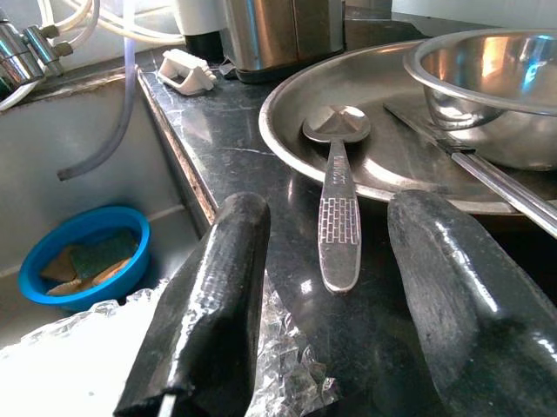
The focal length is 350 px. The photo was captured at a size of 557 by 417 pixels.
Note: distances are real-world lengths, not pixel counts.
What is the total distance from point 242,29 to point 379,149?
180mm

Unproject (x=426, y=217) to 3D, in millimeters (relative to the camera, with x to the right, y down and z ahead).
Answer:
(33, 3, 77)

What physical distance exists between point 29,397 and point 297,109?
0.591ft

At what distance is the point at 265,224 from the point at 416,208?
0.122 ft

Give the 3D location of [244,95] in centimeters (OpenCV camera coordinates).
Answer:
(-3.0, -9.3, 29.8)

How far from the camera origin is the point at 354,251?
0.319 ft

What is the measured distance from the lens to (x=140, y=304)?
109 mm

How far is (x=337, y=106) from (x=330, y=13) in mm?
134

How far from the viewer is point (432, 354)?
71mm

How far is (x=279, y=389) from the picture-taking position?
0.299 ft

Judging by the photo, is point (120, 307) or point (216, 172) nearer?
point (120, 307)

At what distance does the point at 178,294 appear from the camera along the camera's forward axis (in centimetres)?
6.1

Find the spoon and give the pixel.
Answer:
(334,203)

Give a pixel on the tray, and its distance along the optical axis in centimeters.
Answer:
(288, 113), 20.4 centimeters

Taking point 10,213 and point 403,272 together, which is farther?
point 10,213

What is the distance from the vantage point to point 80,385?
0.296 ft

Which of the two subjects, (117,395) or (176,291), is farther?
(117,395)

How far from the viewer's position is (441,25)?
40.3cm

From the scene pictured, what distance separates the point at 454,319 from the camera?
6.2 cm
